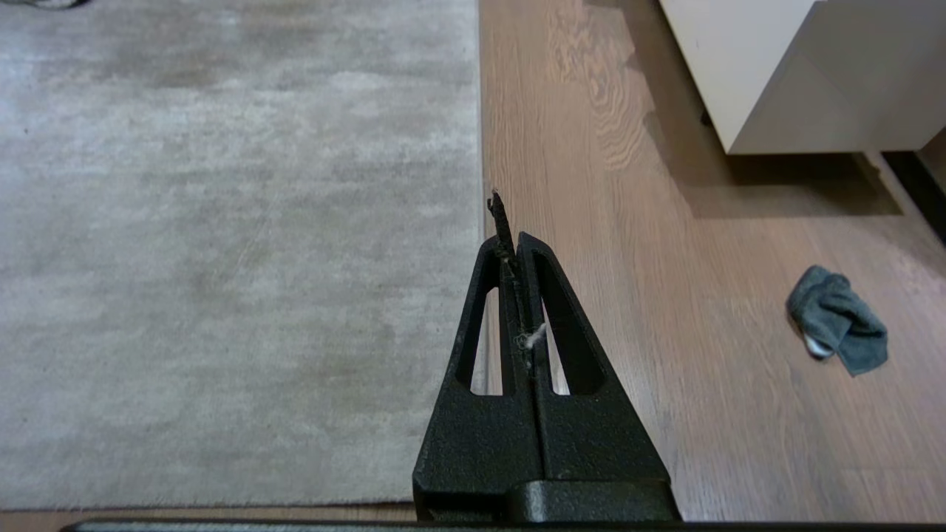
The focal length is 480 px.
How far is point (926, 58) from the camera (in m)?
0.745
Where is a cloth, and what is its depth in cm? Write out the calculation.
Location: (836, 320)
Edges: (807, 346), (864, 301)
Size in the image = √((864 − 807)² + (346 − 301)²) = 73 px
Actual size ≈ 11.6 cm
Depth = focal length × actual size ÷ size in the image = 480 × 11.6 ÷ 73 = 76.3 cm
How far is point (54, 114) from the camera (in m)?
1.146
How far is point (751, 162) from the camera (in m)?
1.044
